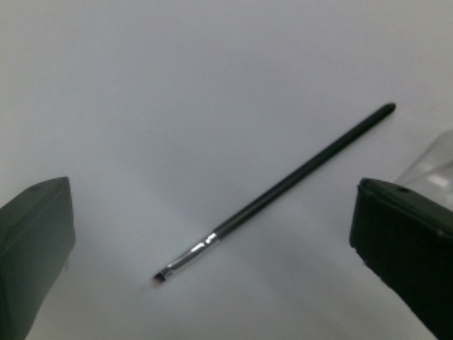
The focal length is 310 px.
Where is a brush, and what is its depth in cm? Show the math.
Location: (276, 190)
Endpoints: (153, 281), (394, 104)
Span in the image = sqrt((394 - 153)^2 + (281 - 104)^2) = 299 px
Actual span ≈ 15.2 cm
Depth = focal length * actual span / span in the image = 310 * 15.2 / 299 = 15.8 cm
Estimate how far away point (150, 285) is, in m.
0.143
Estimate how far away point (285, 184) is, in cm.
15.0
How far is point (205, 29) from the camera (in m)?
0.188
